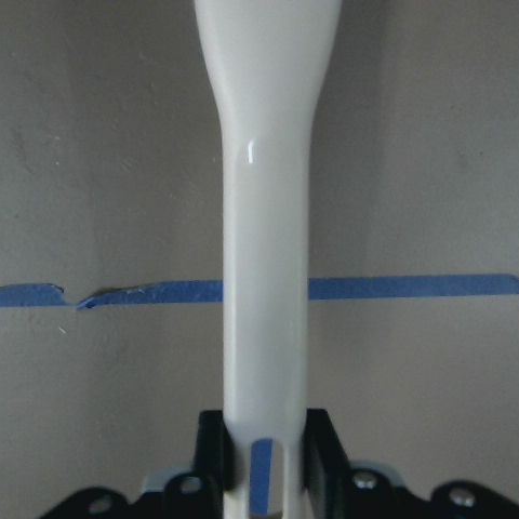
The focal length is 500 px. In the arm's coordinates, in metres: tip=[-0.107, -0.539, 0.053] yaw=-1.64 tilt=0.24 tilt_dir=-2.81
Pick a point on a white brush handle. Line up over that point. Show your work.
White brush handle: at (265, 48)
Where the gripper would land: (263, 441)
Gap right in the image ≈ 0.001 m
Gap up in the image ≈ 0.117 m
Image right, in the arm's axes = (cos(yaw), sin(yaw)) = (cos(-1.64), sin(-1.64)) = (-0.069, -0.998)
Image up, in the arm's axes = (-sin(yaw), cos(yaw)) = (0.998, -0.069)
Move = gap right × image right + gap up × image up = 0.001 × (-0.069, -0.998) + 0.117 × (0.998, -0.069) = (0.117, -0.009) m
Target = tip + move = (-0.107, -0.539) + (0.117, -0.009) = (0.010, -0.548) m
Distance to move = √(0.117² + (-0.009)²) = 0.117 m
Lined up already (within 0.02 m)? 0.117 ≥ 0.02, so no
